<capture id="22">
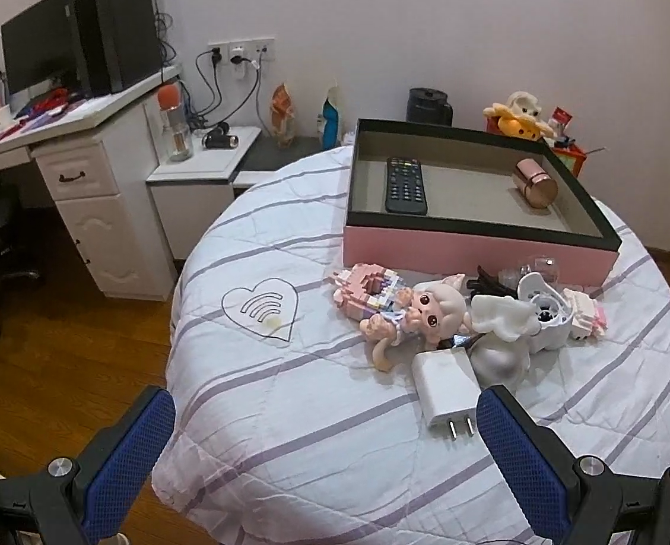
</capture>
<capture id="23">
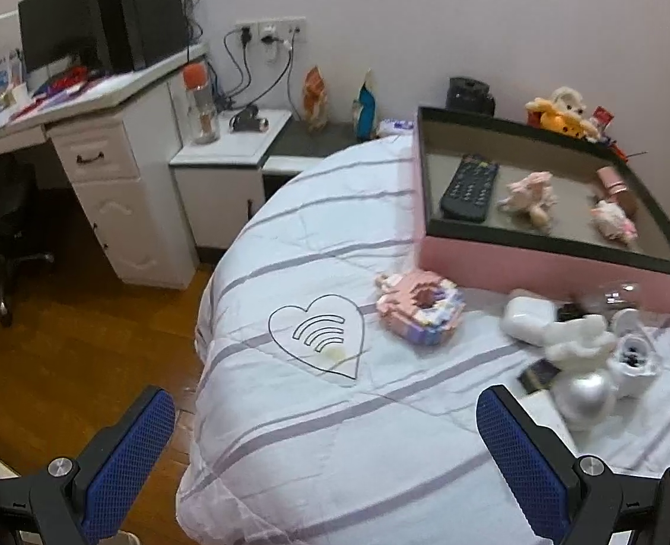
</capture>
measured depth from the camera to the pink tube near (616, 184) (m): 0.321
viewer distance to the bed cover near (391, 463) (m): 0.179
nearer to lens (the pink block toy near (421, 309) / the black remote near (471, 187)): pink block toy
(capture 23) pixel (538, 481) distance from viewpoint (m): 0.066
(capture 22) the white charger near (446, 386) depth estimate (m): 0.225
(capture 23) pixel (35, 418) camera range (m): 0.826
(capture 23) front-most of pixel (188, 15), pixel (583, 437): pixel (583, 437)
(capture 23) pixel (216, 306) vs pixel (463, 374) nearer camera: pixel (463, 374)
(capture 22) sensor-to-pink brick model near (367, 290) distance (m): 0.297
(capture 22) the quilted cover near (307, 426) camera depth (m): 0.222
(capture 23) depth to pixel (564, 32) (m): 0.829
